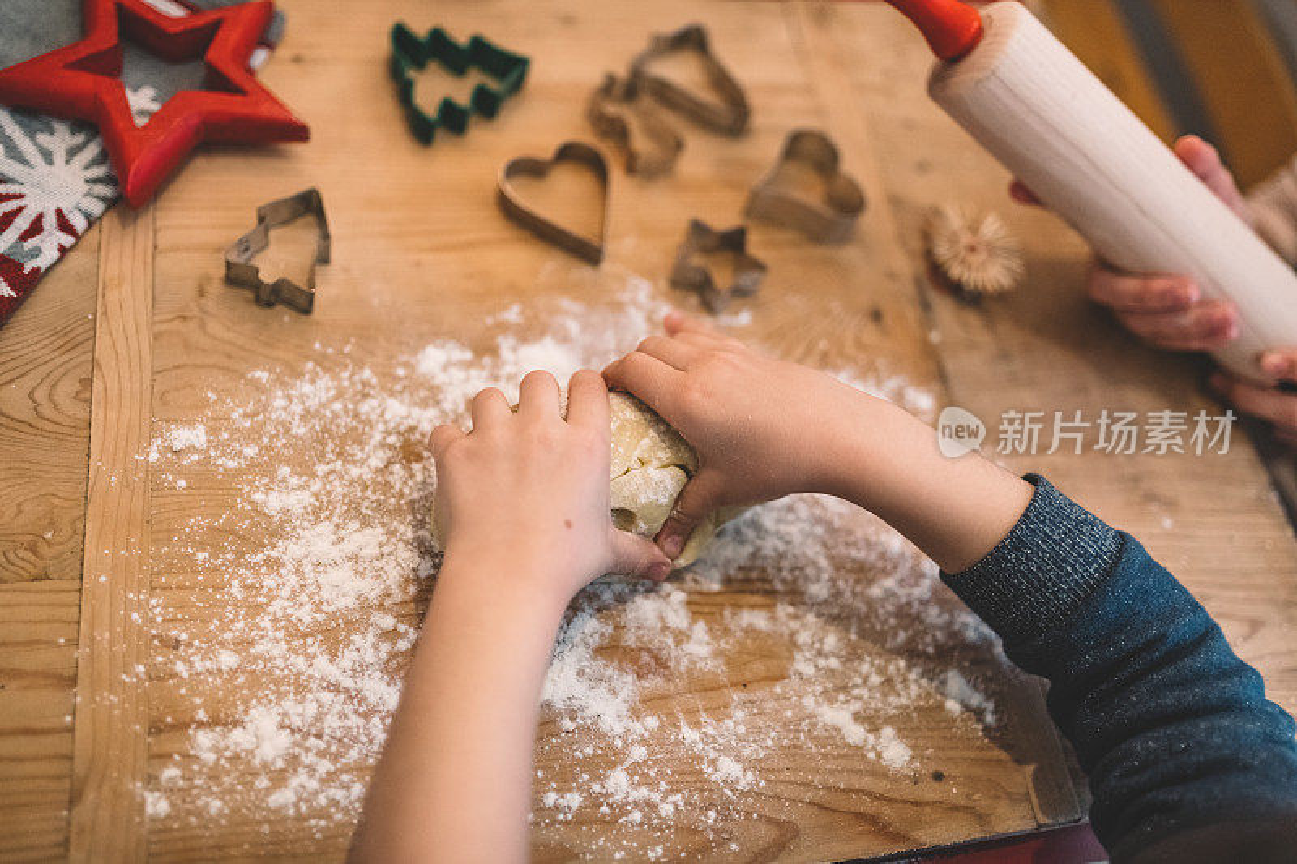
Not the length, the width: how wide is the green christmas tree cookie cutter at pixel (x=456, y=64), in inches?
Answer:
About 1.9 inches
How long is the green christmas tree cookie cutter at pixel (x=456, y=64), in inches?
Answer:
About 2.7 inches
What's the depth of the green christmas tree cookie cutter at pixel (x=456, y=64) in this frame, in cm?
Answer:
About 61.0 centimetres
